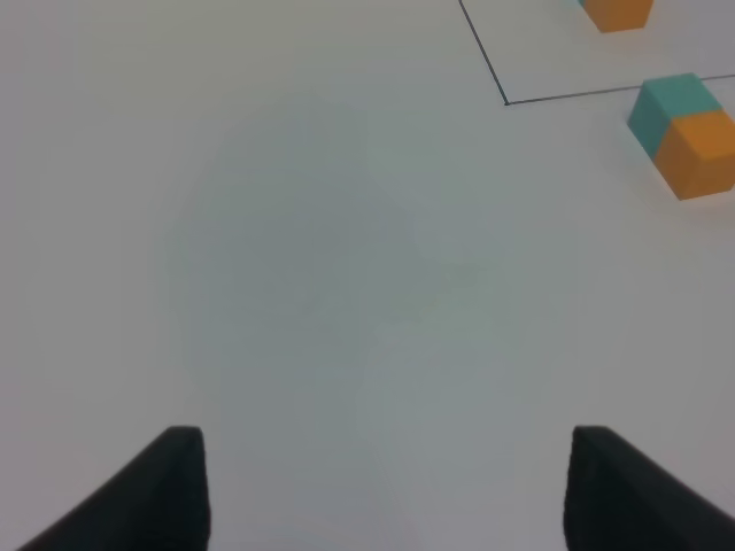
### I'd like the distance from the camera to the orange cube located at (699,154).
About 45.5 centimeters

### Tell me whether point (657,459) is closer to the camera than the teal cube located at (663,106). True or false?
True

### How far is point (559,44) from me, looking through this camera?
About 58.7 centimeters

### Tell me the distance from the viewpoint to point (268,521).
About 33.8 centimeters

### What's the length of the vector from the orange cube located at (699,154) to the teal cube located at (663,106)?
About 4.9 centimeters

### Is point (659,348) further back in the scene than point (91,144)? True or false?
False

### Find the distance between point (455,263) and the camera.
About 44.2 centimeters

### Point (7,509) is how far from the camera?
About 33.8 centimeters

